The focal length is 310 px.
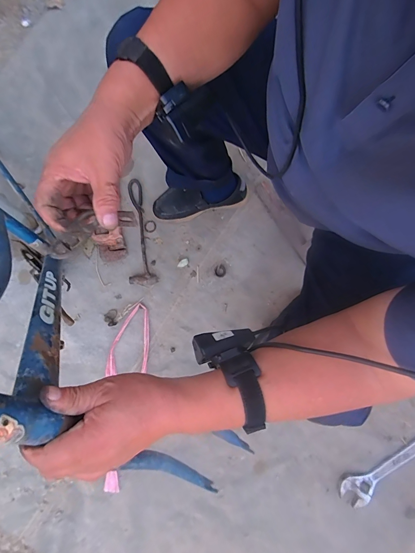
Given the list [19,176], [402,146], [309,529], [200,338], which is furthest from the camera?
[19,176]

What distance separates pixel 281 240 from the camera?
2.752 ft

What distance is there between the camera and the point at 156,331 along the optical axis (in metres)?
0.83

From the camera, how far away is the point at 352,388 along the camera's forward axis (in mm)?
291

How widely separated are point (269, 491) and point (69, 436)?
0.70 metres

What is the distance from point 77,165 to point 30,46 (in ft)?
2.99

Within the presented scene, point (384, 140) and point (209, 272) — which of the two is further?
point (209, 272)

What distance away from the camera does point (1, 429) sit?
22.6 centimetres

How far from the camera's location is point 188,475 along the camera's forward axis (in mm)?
530

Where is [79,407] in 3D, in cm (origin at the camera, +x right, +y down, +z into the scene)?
(-11.6, 11.8, 27.7)

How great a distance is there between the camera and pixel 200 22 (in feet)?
1.00

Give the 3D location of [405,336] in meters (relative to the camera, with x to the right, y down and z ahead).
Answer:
(0.175, 0.053, 0.272)

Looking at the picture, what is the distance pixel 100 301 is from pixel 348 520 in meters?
0.83

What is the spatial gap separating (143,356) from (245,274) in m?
0.35

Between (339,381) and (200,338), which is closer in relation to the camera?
(339,381)

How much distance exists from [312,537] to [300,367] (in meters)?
0.74

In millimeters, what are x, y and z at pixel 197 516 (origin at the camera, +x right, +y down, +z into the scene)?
(-25, 597, 767)

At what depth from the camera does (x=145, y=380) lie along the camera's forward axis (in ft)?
0.99

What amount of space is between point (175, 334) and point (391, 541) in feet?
2.40

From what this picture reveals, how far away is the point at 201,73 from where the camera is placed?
1.116 feet

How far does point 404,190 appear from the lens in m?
0.22

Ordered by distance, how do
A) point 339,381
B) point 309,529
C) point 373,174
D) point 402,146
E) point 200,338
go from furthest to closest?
1. point 309,529
2. point 200,338
3. point 339,381
4. point 373,174
5. point 402,146

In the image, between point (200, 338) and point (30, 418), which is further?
point (200, 338)
